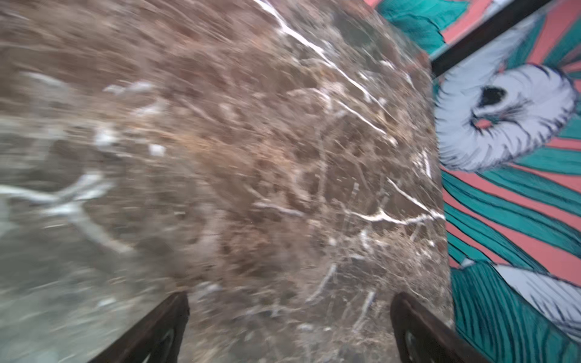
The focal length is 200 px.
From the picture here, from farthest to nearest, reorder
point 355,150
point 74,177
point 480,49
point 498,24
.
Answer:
point 480,49 → point 498,24 → point 355,150 → point 74,177

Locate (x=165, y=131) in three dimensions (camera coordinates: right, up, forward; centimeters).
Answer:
(-9.5, 4.1, 15.7)

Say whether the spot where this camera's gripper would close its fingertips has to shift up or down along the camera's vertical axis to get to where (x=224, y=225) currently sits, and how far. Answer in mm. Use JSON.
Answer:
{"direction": "up", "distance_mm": 22}

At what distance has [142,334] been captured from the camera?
0.219ft

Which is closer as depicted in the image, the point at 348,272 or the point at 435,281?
the point at 348,272

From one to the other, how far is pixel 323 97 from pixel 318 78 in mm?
23

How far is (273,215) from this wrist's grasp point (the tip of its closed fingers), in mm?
92

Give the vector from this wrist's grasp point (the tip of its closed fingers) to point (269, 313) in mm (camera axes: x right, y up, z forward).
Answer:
(-14, -43, 68)

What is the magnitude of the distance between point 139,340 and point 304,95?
0.740 feet

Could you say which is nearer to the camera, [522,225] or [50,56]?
[50,56]

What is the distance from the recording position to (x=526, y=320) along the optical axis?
0.819 feet

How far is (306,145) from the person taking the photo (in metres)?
0.214

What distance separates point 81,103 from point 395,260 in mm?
309

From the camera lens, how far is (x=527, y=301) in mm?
253

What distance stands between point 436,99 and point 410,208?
1.012 ft

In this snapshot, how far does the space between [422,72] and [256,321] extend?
43.7 centimetres

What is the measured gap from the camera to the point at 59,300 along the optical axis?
11.5 cm

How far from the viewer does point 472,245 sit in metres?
0.316

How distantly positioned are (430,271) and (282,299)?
20.3 cm

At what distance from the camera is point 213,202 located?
16.2 cm

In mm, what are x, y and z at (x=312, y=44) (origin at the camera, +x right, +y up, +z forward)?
(30, 165, 251)

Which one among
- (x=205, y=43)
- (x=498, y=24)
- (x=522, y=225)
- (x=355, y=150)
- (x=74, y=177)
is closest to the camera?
(x=74, y=177)

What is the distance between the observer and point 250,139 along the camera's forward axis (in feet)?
0.614

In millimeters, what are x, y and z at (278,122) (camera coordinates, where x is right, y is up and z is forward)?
(-10, 61, 204)

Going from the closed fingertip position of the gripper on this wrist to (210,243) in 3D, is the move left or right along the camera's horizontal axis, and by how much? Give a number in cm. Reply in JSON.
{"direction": "left", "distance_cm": 5.7}

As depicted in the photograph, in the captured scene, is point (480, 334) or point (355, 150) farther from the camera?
point (480, 334)

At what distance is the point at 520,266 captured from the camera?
0.266 metres
